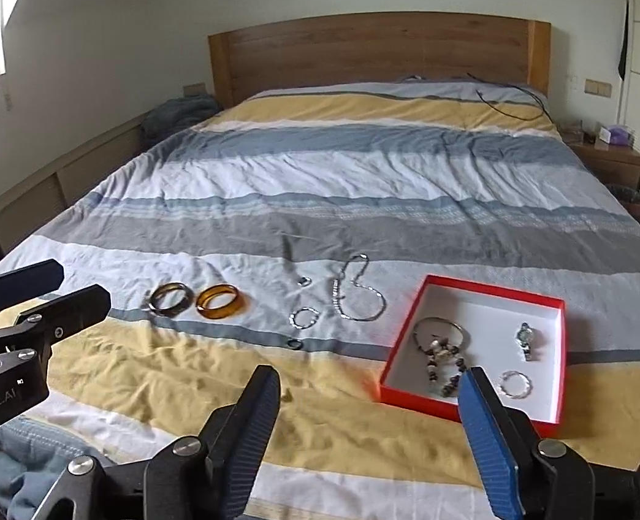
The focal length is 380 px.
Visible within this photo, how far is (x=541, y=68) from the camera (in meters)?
1.485

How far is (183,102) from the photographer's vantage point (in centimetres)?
203.8

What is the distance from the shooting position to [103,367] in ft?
1.595

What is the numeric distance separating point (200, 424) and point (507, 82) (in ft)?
6.183

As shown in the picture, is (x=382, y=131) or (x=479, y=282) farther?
(x=382, y=131)

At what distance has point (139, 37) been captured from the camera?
184.2cm

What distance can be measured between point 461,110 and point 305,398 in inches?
54.71

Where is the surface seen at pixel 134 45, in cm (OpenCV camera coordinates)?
(-115.5, -127.8, 181.4)

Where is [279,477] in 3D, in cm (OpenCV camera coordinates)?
(-4.6, 21.4, 33.1)

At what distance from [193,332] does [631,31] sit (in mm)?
2313

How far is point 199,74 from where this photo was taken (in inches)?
80.33

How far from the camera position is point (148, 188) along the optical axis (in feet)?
3.620

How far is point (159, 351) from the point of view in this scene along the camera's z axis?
19.67 inches

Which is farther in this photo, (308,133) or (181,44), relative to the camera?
(181,44)

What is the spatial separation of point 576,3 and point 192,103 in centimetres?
219.7

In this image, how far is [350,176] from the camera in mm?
948

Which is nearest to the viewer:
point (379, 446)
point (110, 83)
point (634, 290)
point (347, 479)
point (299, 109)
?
point (347, 479)

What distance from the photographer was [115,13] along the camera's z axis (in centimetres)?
160.6

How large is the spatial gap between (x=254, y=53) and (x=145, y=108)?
75.8cm

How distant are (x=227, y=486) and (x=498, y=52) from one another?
6.658 ft

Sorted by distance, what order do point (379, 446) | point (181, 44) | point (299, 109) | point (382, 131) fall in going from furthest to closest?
point (181, 44), point (299, 109), point (382, 131), point (379, 446)

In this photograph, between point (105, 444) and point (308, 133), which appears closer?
point (105, 444)

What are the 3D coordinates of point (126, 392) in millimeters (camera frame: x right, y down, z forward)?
(-268, 173, 445)
